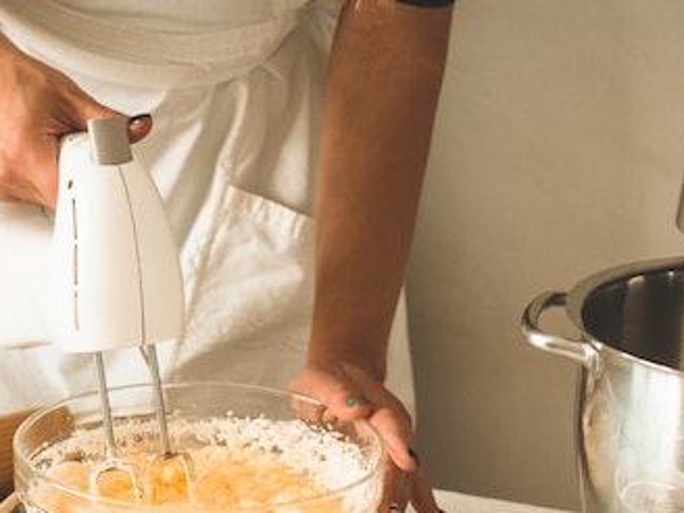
From where this photo was taken, how far away is the hand mixer at (92, 276), in m? 1.3
Camera distance of the spot at (136, 486), in m? 1.4
What's the distance from my viewpoint to the spot at (295, 86), in m? 1.7
Check the photo: how much farther is the spot at (539, 105) than the spot at (26, 121), in m? 0.5
